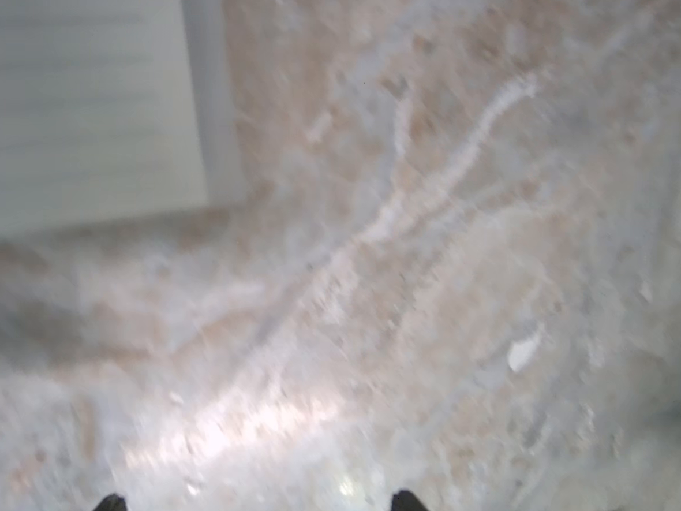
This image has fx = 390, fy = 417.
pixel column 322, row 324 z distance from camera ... 6 inches
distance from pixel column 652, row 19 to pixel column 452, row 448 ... 7 inches
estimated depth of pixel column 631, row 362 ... 9 inches
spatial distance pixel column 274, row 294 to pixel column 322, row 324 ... 1 inch
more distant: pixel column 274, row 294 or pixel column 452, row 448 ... pixel column 452, row 448
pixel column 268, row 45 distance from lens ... 4 inches
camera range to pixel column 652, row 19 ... 7 inches
